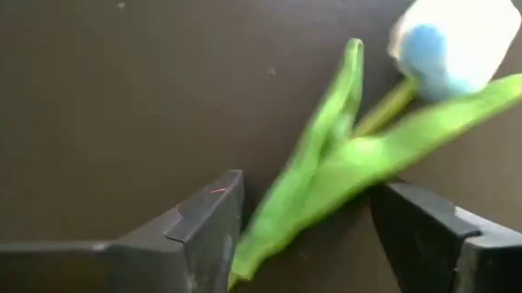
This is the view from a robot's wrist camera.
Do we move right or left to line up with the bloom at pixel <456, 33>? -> Right.
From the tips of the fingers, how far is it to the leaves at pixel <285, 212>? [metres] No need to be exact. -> 0.02 metres.
